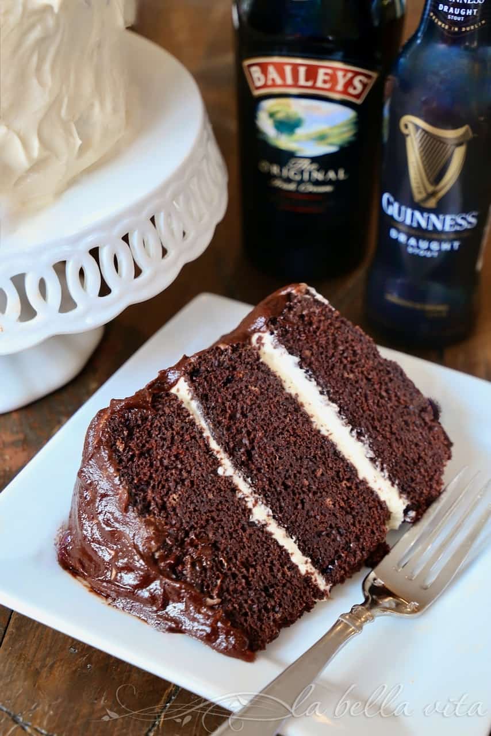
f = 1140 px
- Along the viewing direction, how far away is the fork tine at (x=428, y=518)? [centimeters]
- about 44.3 cm
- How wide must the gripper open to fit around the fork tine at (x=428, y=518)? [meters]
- about 0.003 m
